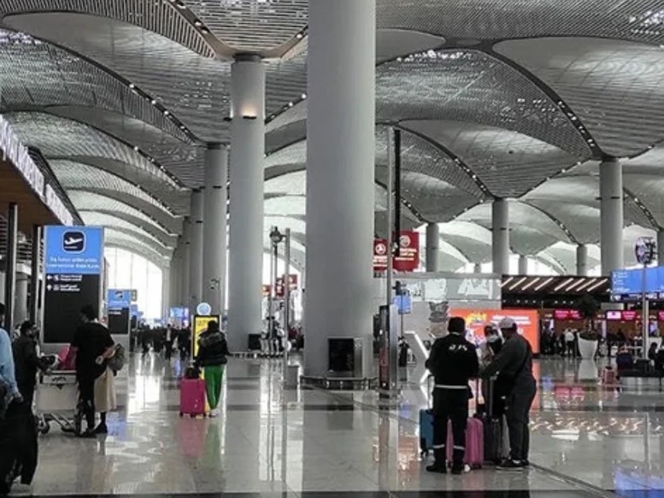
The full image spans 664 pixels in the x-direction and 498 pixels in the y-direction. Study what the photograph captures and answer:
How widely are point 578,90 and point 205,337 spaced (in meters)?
31.5

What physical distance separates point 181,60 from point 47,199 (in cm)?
1337

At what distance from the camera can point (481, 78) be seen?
137 feet

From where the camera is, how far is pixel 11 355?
7799mm

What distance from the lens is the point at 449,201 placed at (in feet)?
238

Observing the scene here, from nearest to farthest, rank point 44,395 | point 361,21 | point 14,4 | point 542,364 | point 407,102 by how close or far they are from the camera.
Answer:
point 44,395 → point 361,21 → point 14,4 → point 542,364 → point 407,102

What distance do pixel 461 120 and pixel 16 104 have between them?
21617 millimetres

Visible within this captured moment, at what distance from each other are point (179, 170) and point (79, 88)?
15458mm

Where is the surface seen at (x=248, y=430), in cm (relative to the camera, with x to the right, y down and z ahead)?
(-103, 224, 1234)

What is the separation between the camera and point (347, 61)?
800 inches

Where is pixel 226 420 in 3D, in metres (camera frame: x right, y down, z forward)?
(-1.43, 2.34, 13.63)

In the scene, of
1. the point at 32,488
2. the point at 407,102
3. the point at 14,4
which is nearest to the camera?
the point at 32,488

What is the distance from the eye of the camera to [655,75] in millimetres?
39516

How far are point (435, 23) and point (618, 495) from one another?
89.7 feet

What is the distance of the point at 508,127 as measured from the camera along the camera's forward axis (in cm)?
4864

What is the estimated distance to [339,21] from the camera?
66.8 feet

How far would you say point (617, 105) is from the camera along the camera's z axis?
43.5m

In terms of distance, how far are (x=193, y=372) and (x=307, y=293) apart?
6262mm

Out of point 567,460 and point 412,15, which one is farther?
point 412,15

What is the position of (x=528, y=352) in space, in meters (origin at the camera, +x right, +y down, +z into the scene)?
(1.87, 0.98, 9.46)

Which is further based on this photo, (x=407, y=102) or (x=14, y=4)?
(x=407, y=102)

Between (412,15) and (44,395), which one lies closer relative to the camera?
(44,395)

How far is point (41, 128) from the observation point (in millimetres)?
54821
